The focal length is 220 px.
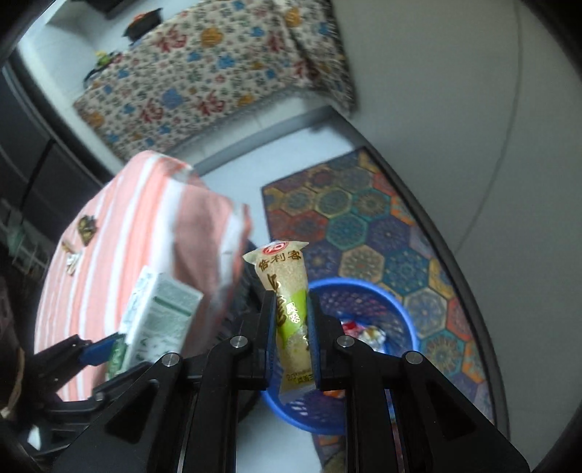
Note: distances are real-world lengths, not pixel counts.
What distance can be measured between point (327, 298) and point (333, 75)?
654mm

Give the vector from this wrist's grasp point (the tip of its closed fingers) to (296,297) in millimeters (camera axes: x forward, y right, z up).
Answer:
(-20, 3, 8)

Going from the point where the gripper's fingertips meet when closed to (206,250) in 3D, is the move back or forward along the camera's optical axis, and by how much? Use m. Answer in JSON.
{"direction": "forward", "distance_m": 0.144}

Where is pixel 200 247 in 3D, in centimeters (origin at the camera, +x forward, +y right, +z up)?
(26.4, -11.0, -0.9)

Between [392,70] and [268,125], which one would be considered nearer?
[392,70]

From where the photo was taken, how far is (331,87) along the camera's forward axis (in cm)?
65.0

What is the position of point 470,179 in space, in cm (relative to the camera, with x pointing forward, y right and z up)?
(27.6, 30.7, 10.3)

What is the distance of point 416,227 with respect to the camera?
594mm

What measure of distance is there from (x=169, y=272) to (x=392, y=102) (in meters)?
0.549

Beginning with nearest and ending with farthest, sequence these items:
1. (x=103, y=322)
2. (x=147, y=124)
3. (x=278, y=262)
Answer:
(x=278, y=262), (x=103, y=322), (x=147, y=124)

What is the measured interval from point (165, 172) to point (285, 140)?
0.842 metres

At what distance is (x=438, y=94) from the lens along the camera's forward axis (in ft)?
0.810

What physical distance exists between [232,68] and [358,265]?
0.853 metres

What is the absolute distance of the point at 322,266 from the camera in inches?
25.04

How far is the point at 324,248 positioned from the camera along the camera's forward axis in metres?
0.664

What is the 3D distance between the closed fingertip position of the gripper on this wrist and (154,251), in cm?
15.9

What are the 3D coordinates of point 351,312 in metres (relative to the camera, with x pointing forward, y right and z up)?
(0.461, 0.137, -0.159)

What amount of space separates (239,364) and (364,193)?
734mm

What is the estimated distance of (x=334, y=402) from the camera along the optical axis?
1.218 ft

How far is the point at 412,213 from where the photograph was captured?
61.9cm

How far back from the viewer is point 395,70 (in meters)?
0.318

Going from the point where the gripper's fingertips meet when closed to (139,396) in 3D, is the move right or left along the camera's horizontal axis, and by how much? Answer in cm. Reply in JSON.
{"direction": "left", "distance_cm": 4.5}

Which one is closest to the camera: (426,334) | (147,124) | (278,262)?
(278,262)

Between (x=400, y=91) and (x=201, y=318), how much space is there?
54.0 centimetres

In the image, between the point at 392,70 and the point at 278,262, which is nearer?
the point at 278,262

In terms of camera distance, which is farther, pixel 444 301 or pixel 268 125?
pixel 268 125

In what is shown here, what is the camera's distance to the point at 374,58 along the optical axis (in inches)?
14.05
